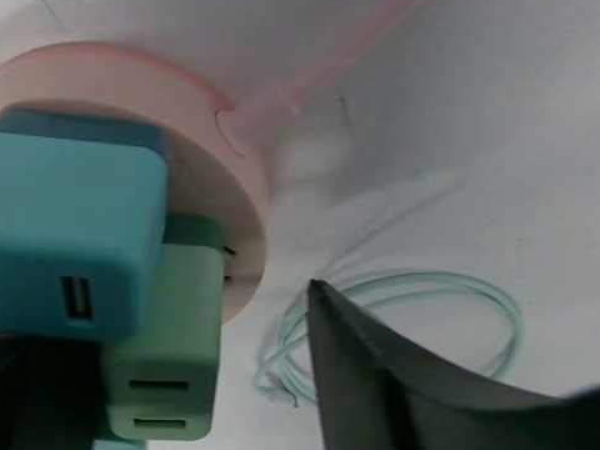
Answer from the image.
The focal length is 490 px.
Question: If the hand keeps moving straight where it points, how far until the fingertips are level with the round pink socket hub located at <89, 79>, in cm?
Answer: around 1.4 cm

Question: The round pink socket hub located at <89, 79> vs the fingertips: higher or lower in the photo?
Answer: higher

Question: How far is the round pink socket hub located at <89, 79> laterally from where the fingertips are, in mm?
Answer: left by 27 mm

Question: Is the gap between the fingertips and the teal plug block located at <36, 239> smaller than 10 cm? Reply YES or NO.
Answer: YES

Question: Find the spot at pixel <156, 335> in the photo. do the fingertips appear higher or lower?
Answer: higher

